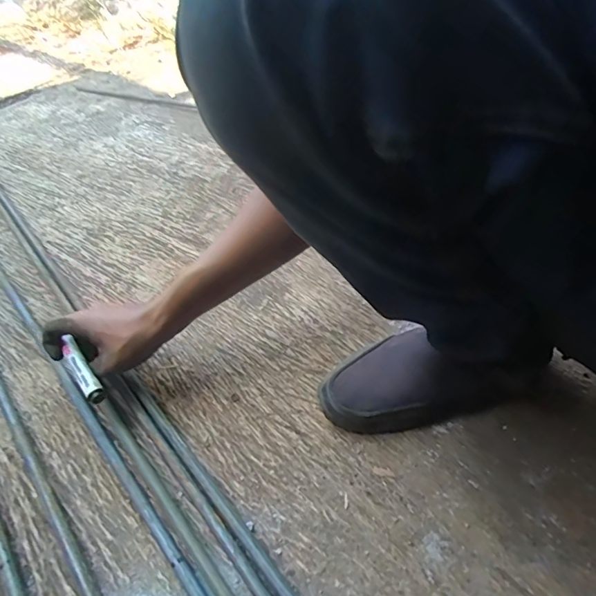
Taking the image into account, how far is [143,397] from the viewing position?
475 mm

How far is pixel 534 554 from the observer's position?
36.4 centimetres

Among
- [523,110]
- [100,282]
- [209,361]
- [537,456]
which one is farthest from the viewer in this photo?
[100,282]

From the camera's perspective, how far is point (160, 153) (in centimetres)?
94.7

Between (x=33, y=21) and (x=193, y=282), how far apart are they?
2.110 meters

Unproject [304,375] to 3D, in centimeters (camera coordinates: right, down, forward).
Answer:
(0.8, 9.0, 50.6)

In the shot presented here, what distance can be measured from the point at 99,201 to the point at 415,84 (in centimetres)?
79.4

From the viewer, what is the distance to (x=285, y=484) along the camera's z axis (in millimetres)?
414

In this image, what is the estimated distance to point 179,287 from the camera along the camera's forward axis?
431 millimetres

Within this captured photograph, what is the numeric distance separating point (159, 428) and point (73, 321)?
0.137 metres

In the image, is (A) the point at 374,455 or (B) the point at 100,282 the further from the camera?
(B) the point at 100,282

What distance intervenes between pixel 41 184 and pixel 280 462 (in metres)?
0.759

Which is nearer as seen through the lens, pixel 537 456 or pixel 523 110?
pixel 523 110

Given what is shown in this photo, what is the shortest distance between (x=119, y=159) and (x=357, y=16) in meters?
0.925

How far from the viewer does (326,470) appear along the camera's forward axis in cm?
42.2

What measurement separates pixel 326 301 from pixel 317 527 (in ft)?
0.952

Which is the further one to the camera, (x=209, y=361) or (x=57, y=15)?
(x=57, y=15)

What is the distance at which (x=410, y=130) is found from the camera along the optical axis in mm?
144

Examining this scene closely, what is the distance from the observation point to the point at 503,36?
0.468 feet

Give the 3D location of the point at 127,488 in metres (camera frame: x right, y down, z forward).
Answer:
(-0.156, 0.175, 0.401)

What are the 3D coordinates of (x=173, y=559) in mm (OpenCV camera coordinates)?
(-101, 213, 356)

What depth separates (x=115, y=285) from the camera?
0.630 m

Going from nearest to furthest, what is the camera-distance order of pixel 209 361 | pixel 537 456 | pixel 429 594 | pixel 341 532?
pixel 429 594
pixel 341 532
pixel 537 456
pixel 209 361
